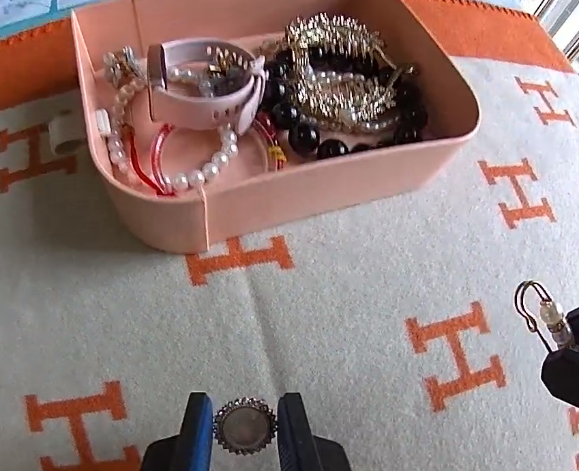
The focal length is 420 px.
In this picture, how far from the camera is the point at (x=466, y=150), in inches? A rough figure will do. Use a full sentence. The depth of the point at (x=466, y=150) is 9 in.
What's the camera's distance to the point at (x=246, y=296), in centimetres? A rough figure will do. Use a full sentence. From where the picture was taken, the point at (x=246, y=296) is about 18 cm away.
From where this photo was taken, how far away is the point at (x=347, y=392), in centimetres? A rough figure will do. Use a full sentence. The z-distance from the camera to the point at (x=347, y=392) is 17 cm.
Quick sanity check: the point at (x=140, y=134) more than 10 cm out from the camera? yes
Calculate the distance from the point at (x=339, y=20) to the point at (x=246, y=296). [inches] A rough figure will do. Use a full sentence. Measured point to point, the point at (x=339, y=20) and the point at (x=246, y=296) are 7 in apart.
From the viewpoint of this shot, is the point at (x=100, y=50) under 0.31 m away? yes
